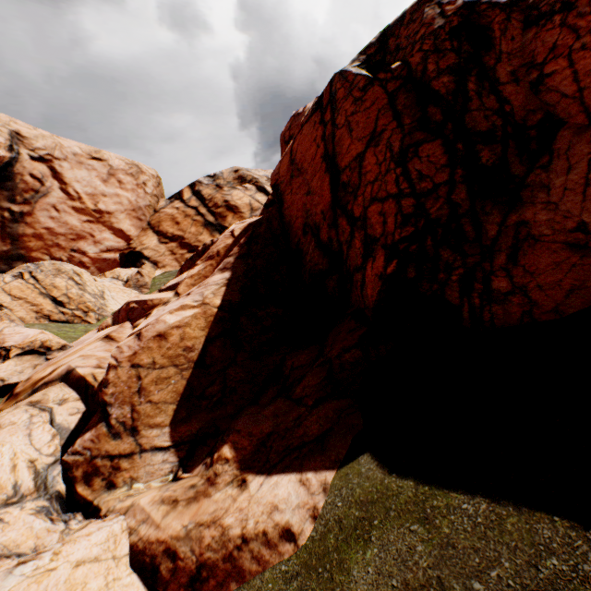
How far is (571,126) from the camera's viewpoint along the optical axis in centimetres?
835

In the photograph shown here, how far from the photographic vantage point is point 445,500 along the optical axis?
5.24 m

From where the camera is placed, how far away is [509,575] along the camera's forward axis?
13.6 ft

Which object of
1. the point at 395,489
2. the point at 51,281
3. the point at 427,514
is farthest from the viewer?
the point at 51,281

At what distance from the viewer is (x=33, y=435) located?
10.1 meters

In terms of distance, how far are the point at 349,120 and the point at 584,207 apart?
320 inches

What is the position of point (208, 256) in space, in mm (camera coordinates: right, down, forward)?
(-5569, -2505, 18859)

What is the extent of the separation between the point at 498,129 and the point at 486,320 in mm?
5871

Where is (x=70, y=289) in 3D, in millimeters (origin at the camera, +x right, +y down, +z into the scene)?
(-17561, -469, 23078)

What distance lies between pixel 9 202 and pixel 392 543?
1599 inches

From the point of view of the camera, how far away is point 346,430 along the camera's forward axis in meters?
7.68

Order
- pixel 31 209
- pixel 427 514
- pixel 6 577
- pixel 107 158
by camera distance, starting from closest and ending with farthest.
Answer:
pixel 427 514
pixel 6 577
pixel 31 209
pixel 107 158

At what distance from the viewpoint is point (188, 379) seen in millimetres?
11102

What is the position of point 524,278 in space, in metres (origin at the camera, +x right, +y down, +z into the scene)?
(6.01, -0.45, 7.77)

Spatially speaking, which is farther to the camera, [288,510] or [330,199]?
[330,199]

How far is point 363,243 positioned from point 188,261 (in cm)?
1496

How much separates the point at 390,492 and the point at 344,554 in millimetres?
1372

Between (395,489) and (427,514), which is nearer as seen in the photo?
(427,514)

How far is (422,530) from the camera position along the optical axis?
5.11 m

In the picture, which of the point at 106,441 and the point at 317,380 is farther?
the point at 106,441

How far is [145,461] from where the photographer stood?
951cm

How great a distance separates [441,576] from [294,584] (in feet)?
9.09

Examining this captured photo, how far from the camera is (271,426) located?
8414 millimetres
